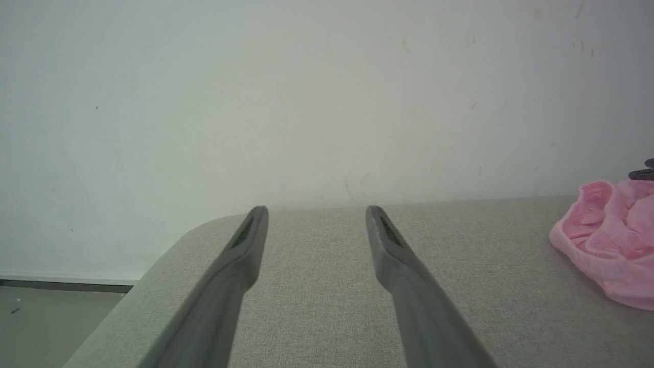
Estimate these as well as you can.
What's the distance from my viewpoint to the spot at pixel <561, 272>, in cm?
22.5cm
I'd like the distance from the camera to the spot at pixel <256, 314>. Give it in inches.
9.6in
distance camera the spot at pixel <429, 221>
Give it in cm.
33.9cm
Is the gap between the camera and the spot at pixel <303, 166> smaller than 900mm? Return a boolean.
true
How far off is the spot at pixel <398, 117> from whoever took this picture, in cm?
47.1cm
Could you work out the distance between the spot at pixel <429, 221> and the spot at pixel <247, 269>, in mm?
310mm
